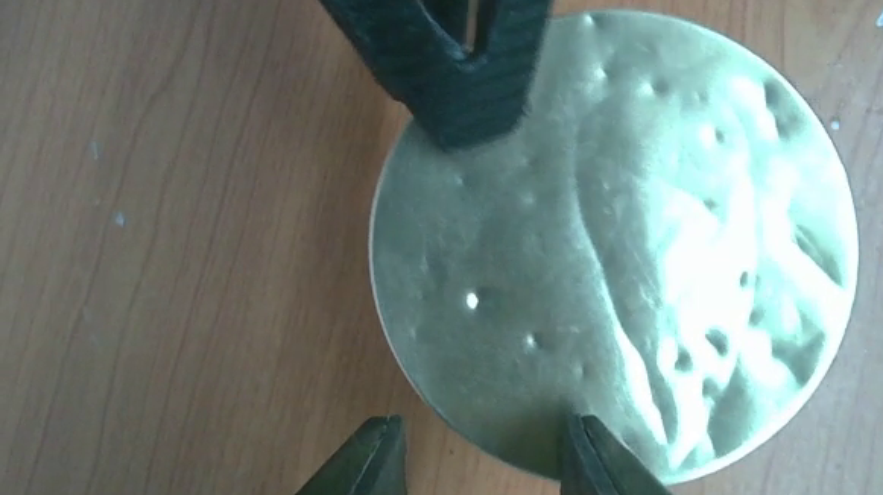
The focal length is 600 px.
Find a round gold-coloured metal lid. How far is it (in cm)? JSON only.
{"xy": [636, 260], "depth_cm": 9.9}
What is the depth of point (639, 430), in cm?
9.6
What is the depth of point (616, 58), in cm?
10.1
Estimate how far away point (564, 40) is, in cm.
10.3
